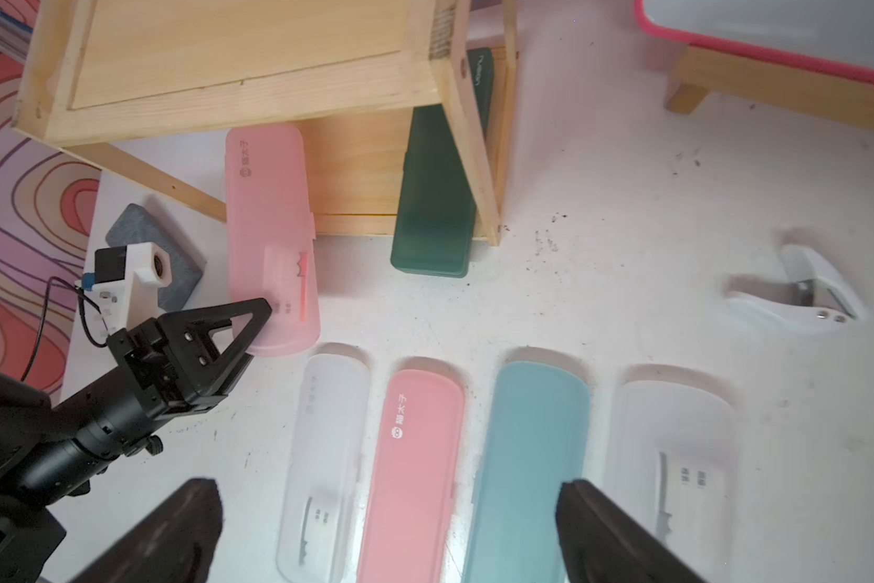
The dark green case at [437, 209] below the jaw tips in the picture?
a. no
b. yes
a
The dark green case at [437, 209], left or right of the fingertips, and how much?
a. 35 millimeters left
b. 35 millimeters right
b
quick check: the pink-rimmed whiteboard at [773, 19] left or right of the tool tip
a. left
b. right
b
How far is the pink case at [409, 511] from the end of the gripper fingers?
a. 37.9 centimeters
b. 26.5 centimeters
b
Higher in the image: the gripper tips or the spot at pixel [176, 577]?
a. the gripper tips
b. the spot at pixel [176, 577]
a
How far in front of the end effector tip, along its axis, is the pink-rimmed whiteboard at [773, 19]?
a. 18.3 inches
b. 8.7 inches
b
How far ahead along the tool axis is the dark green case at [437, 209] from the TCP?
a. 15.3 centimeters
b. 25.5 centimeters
b
